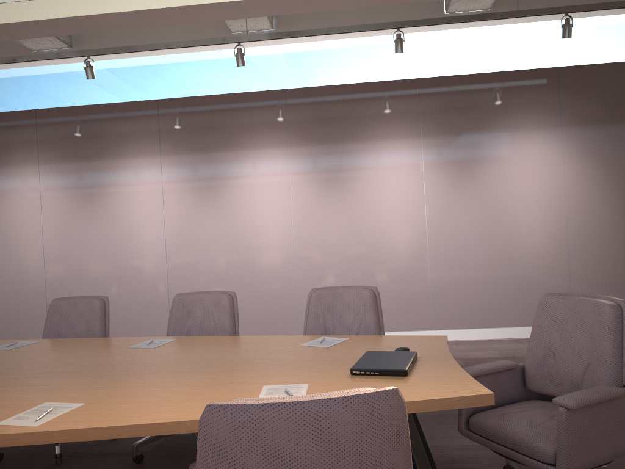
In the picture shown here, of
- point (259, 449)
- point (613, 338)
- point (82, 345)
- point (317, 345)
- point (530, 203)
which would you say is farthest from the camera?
point (530, 203)

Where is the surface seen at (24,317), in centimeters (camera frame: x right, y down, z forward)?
(-358, 103, 671)

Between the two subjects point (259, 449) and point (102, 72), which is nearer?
point (259, 449)

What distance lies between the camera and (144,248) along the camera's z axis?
21.5ft

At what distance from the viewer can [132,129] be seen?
6568 millimetres

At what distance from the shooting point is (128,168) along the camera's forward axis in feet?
21.6

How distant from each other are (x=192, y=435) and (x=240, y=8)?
3.17 meters

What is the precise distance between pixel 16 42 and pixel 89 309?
4590 mm

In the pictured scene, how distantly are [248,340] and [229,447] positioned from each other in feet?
5.82

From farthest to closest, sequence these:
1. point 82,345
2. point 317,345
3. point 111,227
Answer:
point 111,227 > point 82,345 > point 317,345

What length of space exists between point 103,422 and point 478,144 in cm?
540

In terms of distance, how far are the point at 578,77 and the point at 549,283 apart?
2.34 meters

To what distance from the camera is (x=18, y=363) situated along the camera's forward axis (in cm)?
270

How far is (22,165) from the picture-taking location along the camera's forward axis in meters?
6.70

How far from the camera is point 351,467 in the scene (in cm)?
123

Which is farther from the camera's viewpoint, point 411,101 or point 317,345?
point 411,101

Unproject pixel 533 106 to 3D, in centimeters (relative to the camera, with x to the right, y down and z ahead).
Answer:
(250, -145, 613)

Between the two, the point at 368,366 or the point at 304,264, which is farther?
the point at 304,264

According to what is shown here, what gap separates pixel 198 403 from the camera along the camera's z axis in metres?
1.87

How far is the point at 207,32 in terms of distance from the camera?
6.48 metres

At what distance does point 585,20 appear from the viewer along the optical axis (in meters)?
6.39

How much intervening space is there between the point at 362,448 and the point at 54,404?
50.3 inches

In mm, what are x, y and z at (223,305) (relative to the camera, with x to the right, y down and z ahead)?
(-604, 476, 3658)
